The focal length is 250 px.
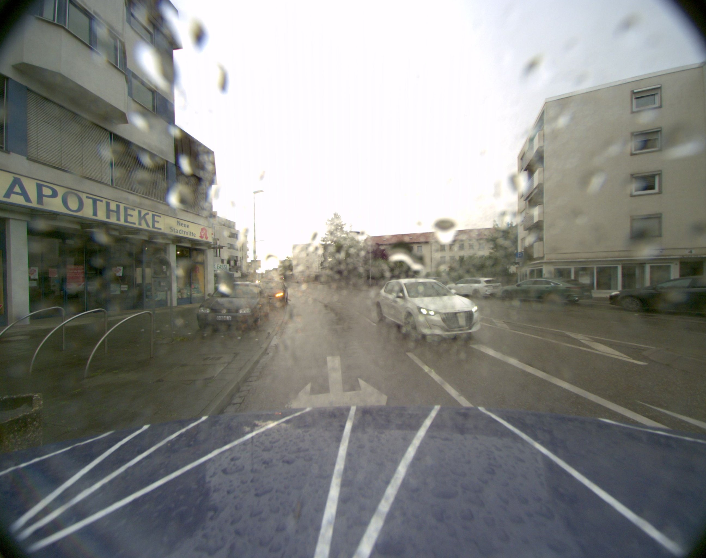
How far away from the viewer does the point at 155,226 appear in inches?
433

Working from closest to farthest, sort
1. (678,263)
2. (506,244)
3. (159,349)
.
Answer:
1. (159,349)
2. (678,263)
3. (506,244)

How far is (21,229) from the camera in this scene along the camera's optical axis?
281 inches

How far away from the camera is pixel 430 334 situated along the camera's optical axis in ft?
19.3

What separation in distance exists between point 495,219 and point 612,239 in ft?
59.1

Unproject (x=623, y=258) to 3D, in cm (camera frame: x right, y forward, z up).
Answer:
(1781, 1640, 153)

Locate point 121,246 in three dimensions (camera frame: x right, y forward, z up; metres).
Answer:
(-10.92, 11.63, 1.64)

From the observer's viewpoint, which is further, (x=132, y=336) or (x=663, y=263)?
(x=663, y=263)

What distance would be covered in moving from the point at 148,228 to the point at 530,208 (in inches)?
1101

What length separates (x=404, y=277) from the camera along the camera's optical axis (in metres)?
35.7

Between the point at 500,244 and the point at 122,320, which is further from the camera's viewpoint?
the point at 500,244

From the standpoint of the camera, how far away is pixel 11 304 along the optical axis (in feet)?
22.9

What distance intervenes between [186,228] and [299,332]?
9.26 m

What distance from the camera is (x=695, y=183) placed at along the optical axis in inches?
602

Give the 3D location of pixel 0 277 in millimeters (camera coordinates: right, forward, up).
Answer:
(-9815, 6886, 128)

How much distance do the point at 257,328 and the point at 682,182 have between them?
85.2 ft

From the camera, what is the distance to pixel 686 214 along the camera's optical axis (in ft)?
50.7

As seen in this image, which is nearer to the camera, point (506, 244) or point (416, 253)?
point (506, 244)

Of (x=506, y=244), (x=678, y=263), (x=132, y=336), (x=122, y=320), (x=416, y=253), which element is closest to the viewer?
(x=132, y=336)

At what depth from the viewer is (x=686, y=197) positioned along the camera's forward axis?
15.4 m

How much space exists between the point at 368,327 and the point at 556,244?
17888 millimetres

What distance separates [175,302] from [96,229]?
182 inches

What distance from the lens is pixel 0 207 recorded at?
6.62 m
